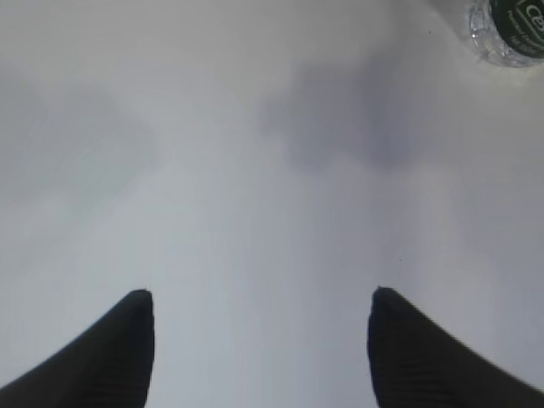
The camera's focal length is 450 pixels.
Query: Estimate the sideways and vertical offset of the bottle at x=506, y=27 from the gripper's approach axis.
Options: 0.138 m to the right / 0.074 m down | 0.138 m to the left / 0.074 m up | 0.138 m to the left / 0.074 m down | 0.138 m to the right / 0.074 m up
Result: 0.138 m to the right / 0.074 m up
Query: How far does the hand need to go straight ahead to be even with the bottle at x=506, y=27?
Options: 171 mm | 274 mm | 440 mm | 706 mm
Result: 171 mm
